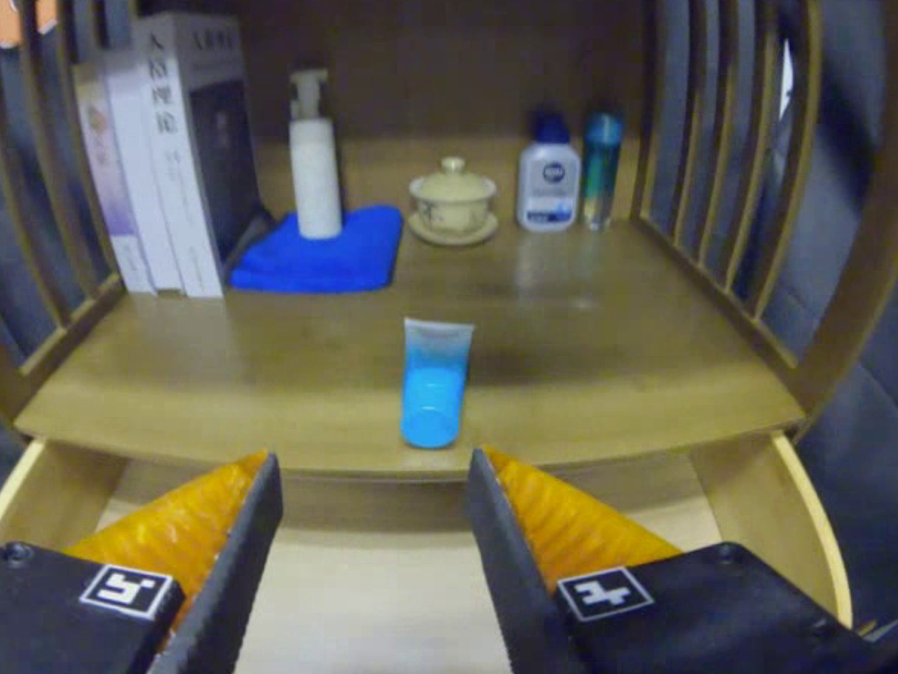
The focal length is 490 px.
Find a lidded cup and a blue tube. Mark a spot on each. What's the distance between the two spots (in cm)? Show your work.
Lidded cup: at (452, 200), depth ~ 44.3 cm
Blue tube: at (434, 384), depth ~ 25.5 cm
Gap in the image plane ~ 14.4 cm
Depth gap = 44.3 - 25.5 = 18.8 cm
Straight-line distance = sqrt(gap in the image plane**2 + depth gap**2) = sqrt(14.4**2 + 18.8**2) = 23.7 cm
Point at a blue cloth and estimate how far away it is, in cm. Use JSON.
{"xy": [319, 255], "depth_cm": 43.4}
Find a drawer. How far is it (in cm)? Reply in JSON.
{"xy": [373, 610], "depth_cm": 24.0}
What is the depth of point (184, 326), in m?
0.366
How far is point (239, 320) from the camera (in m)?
0.374
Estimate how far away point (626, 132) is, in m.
0.471
